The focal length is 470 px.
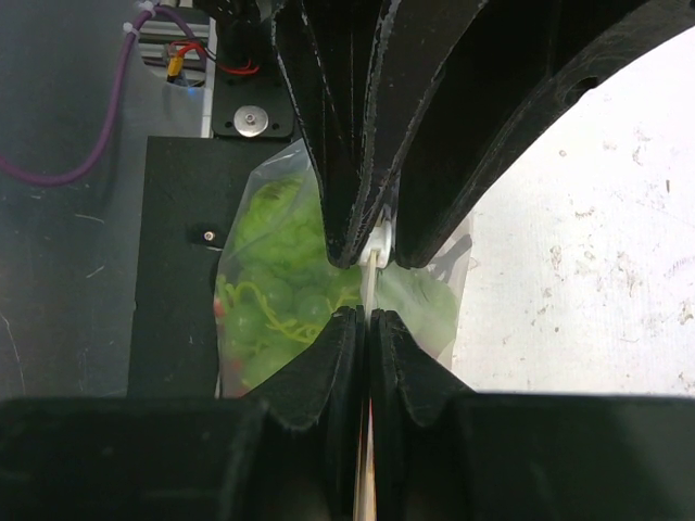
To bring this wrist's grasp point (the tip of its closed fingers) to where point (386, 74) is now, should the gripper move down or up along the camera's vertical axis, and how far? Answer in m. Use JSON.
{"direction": "up", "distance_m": 0.058}

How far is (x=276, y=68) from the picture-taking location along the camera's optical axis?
425 millimetres

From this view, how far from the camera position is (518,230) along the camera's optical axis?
0.42 meters

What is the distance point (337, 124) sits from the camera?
0.451 feet

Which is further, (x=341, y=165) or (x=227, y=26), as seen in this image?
(x=227, y=26)

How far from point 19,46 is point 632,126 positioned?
0.57 metres

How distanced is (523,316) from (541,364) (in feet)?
0.14

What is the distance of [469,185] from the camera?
0.14m

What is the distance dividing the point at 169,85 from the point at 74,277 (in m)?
0.18

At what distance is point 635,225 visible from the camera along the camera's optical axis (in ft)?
1.40

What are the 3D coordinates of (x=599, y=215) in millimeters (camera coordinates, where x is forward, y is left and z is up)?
(426, -237, 42)

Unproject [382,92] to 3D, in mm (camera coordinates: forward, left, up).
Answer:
(105, -8, 37)

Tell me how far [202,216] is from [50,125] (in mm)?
154

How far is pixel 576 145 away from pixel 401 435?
445mm

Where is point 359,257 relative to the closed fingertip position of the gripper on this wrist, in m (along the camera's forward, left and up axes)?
(0.005, 0.002, 0.019)

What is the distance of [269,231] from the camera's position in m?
0.24

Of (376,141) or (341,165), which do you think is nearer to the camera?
(376,141)

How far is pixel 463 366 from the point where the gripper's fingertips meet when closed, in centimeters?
27.5

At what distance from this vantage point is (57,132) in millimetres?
412

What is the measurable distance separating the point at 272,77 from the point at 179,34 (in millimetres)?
88

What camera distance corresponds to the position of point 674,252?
424mm

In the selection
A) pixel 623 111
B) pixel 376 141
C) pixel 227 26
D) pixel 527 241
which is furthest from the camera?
pixel 623 111

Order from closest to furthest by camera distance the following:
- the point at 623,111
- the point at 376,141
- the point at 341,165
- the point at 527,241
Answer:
the point at 376,141 < the point at 341,165 < the point at 527,241 < the point at 623,111

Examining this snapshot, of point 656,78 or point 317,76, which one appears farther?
point 656,78

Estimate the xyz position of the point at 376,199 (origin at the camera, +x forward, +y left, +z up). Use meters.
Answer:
(0.134, -0.008, 0.017)

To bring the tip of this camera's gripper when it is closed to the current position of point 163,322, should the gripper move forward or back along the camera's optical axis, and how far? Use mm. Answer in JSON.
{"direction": "forward", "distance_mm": 239}

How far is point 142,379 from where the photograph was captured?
14.99 inches
